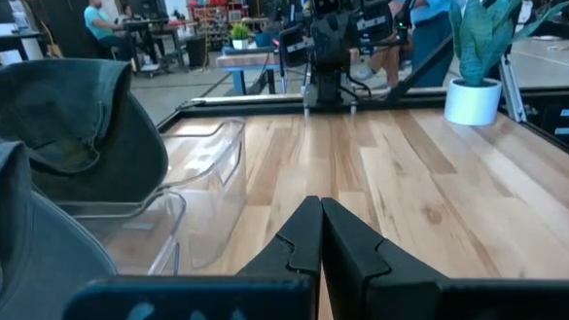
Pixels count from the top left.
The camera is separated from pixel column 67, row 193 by 394 mm.
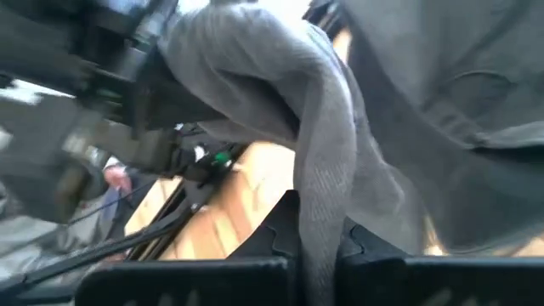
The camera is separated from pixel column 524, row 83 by 168 mm.
